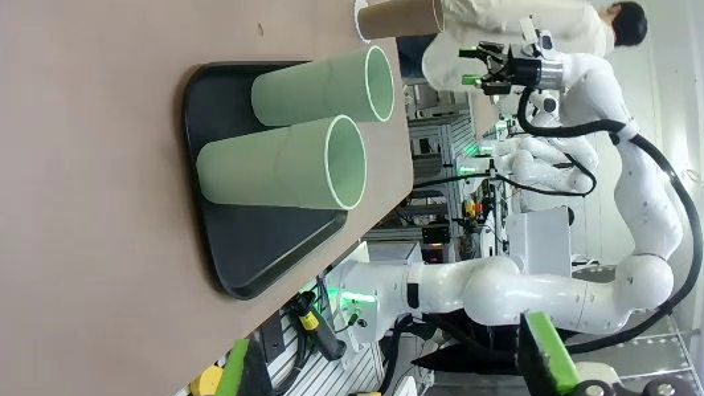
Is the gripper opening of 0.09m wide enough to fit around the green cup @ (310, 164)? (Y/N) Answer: Y.
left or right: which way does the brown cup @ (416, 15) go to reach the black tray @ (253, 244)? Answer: Left.
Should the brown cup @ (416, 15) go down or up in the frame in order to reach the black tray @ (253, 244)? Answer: Down.
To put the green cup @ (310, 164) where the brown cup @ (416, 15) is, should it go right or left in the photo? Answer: Right.
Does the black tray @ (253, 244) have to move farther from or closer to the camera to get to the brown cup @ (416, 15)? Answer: Farther.
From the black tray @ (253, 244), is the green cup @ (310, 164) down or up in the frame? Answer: Up.
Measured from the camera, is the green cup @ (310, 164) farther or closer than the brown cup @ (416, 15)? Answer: Closer.
